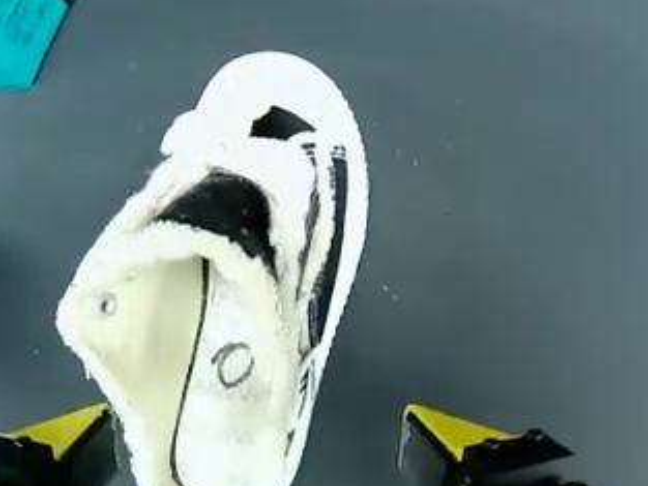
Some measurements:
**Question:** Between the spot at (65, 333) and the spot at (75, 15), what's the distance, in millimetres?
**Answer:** 298 millimeters

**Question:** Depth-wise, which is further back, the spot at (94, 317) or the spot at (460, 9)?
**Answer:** The spot at (460, 9)

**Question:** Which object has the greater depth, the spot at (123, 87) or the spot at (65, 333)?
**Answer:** The spot at (123, 87)

